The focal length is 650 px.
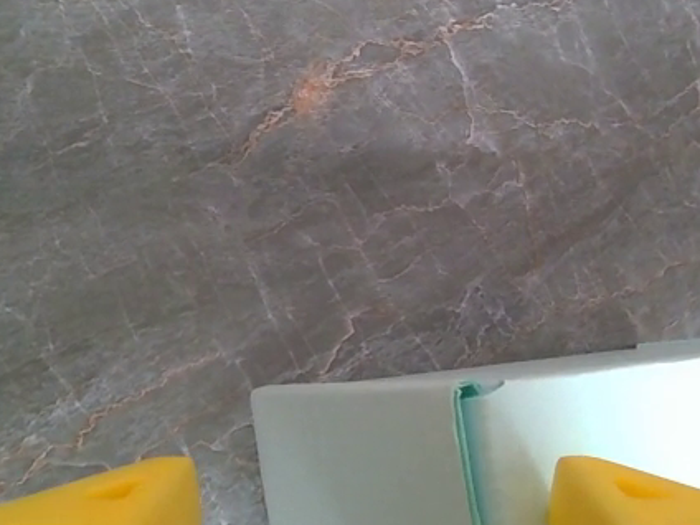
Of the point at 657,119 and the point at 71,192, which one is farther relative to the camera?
the point at 657,119

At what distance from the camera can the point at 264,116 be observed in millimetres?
200

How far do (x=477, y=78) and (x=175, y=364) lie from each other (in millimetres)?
148

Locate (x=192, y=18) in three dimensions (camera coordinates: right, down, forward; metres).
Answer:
(-0.048, -0.074, 0.195)

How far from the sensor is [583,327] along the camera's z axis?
0.786ft

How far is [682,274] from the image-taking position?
0.268 meters

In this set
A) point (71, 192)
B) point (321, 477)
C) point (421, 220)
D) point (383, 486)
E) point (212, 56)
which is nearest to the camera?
point (383, 486)

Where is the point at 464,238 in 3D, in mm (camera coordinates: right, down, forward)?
(40, -8, 224)

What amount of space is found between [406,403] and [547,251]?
145 millimetres

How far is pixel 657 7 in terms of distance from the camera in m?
0.292

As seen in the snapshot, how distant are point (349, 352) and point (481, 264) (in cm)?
5.9

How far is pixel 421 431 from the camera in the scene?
0.107 m

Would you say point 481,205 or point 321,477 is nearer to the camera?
point 321,477

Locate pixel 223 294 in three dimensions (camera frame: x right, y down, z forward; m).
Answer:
(-0.036, 0.009, 0.185)

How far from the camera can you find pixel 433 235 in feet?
0.717

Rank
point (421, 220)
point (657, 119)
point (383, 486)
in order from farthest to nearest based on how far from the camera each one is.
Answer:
1. point (657, 119)
2. point (421, 220)
3. point (383, 486)

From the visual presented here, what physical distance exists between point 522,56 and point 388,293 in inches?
4.47

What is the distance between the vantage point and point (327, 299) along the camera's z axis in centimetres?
19.8

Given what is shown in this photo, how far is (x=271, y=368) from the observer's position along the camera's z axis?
18.7 centimetres

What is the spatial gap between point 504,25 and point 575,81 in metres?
0.039

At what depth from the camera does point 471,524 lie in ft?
0.314

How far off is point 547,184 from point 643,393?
0.145 metres
